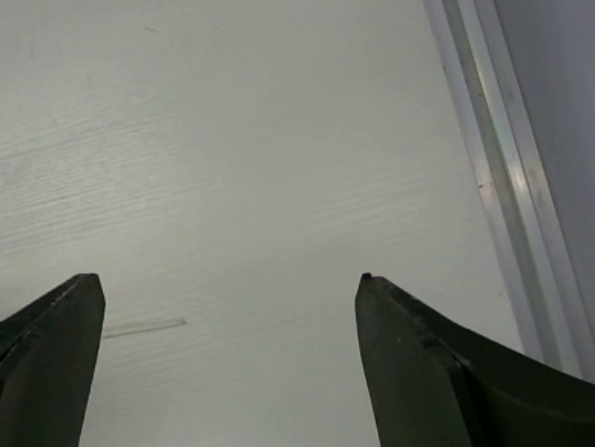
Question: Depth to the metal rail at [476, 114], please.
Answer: 38.8 cm

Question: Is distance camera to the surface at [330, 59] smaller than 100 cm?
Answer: yes

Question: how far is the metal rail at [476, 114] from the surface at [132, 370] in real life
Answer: 27.4 cm

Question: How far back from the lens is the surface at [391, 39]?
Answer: 38.8 cm

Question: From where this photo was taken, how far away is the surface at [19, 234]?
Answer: 40.2 cm

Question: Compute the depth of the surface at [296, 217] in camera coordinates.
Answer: 38.8 cm

